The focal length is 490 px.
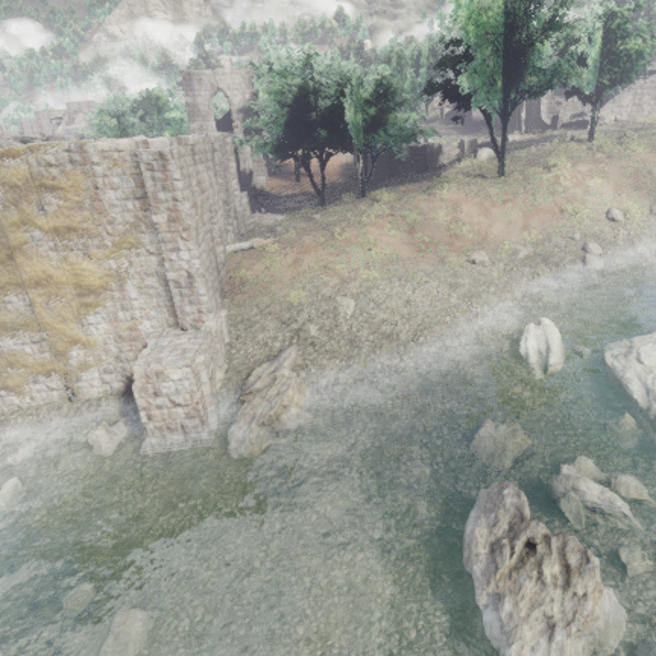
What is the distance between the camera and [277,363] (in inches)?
773

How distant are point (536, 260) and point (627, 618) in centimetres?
2004

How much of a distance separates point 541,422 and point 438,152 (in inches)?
1229

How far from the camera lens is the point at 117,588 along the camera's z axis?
45.2 feet

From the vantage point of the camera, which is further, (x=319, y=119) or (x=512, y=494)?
(x=319, y=119)

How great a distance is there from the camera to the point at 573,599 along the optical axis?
8.94m

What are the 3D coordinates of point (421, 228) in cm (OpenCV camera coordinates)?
(567, -597, 2849)

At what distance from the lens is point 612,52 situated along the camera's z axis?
32.8m

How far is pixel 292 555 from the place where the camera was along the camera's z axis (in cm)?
1334

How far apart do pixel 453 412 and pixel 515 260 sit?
13226 millimetres

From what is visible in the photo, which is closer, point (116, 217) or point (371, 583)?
point (371, 583)

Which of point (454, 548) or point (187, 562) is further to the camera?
point (187, 562)

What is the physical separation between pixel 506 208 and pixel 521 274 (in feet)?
19.9

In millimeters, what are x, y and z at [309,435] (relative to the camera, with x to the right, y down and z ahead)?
(-578, 3719, 17245)

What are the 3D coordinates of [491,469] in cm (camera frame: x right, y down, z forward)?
(502, 433, 1443)

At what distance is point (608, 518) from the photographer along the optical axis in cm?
1217

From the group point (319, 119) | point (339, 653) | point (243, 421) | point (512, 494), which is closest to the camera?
point (339, 653)

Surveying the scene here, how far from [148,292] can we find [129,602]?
1086 centimetres

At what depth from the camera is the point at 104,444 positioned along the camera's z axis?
60.3 feet

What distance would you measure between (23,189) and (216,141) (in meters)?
12.2

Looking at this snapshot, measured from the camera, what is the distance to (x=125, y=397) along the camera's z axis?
20.7 metres

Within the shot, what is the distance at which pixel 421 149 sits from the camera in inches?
1613

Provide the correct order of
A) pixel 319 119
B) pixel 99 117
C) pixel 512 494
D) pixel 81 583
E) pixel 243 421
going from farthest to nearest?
pixel 99 117 > pixel 319 119 > pixel 243 421 > pixel 81 583 > pixel 512 494
